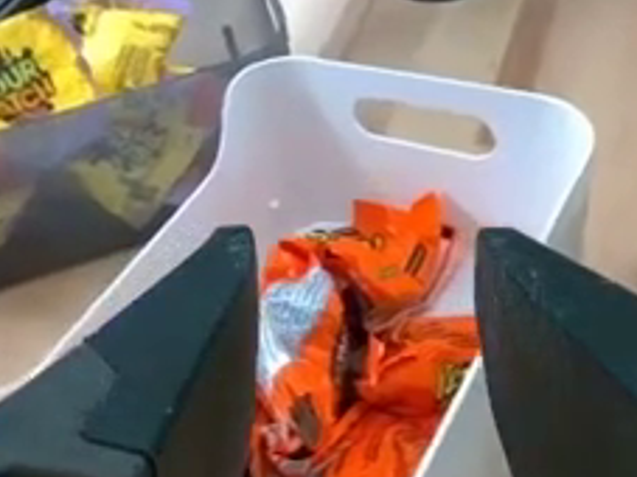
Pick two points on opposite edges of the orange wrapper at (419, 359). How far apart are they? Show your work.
Physical span: about 2.9 cm
Edge pixels: (419, 318), (419, 413)
Span in pixels = 413 - 318 = 95 px
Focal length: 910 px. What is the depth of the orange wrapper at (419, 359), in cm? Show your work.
Depth = focal length * physical span / span in pixels = 910 * 2.9 / 95 = 27.8 cm
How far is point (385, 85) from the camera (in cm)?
32.8
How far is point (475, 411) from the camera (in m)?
0.224
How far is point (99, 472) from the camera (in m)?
0.053
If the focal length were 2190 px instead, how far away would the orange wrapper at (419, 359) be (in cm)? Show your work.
Depth = focal length * physical span / span in pixels = 2190 * 2.9 / 95 = 66.9 cm
